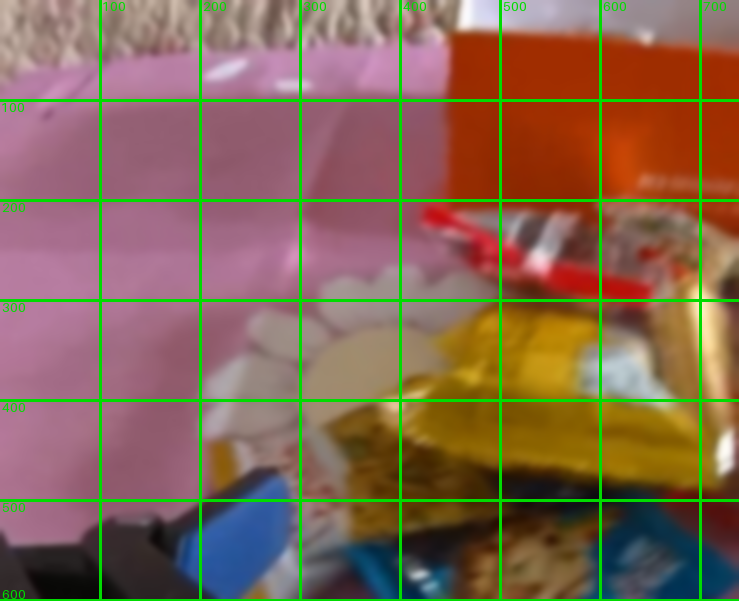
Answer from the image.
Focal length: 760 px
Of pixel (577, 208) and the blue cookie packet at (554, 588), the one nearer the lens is the blue cookie packet at (554, 588).
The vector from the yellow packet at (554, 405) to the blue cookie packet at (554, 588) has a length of five centimetres.
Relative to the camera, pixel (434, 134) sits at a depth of forty-four centimetres.
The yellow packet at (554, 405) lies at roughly nineteen centimetres from the camera.
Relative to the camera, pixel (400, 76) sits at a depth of fifty-one centimetres.
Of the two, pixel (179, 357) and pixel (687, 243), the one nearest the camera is pixel (687, 243).
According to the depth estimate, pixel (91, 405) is twenty-nine centimetres from the camera.
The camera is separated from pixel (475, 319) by twenty-four centimetres.
